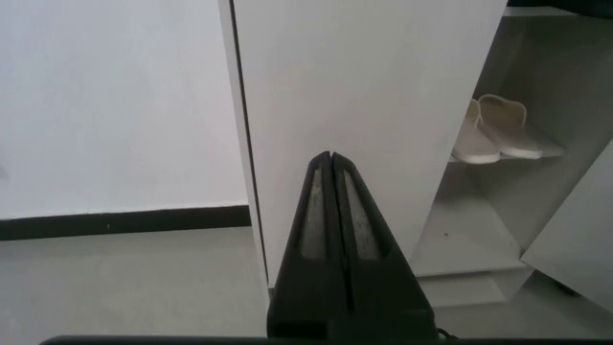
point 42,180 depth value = 0.624 m
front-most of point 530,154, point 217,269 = point 530,154
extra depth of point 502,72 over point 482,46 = 0.298 m
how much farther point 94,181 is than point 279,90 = 0.370 m
